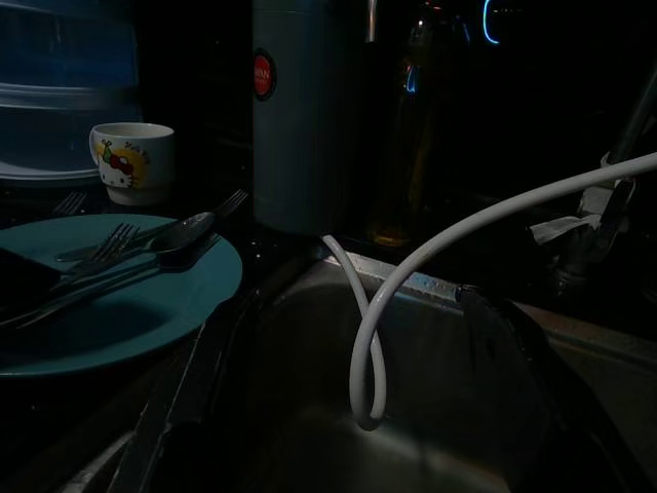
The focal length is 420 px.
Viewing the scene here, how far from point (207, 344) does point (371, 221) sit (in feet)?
1.28

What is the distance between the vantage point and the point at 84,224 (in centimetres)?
37.3

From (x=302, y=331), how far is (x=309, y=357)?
3.5cm

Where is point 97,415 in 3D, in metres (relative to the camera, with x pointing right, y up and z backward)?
(-0.130, -0.097, -0.230)

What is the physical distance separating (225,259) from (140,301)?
7.3cm

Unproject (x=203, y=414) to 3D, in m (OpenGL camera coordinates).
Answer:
(-0.020, -0.027, -0.066)

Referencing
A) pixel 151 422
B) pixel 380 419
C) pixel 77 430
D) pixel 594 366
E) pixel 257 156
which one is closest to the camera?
pixel 151 422

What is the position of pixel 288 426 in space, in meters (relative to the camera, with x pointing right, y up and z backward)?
(-0.043, -0.199, -0.445)

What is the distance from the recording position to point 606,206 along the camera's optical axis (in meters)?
0.35

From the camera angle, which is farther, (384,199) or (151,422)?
(384,199)

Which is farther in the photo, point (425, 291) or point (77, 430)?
point (425, 291)

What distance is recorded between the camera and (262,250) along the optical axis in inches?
16.08

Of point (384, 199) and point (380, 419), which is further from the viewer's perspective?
point (384, 199)

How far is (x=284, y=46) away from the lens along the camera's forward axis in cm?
36.7

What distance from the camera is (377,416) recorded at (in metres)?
0.31

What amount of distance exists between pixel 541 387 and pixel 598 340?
366 mm

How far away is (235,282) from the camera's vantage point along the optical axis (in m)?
0.30

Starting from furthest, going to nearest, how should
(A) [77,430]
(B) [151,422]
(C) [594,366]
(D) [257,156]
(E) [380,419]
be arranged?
(D) [257,156] → (C) [594,366] → (E) [380,419] → (A) [77,430] → (B) [151,422]

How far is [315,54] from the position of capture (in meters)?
0.36

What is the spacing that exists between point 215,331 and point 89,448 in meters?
0.20

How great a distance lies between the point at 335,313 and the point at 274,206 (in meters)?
0.13

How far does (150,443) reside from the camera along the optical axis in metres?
0.06

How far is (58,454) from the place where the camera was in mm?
209
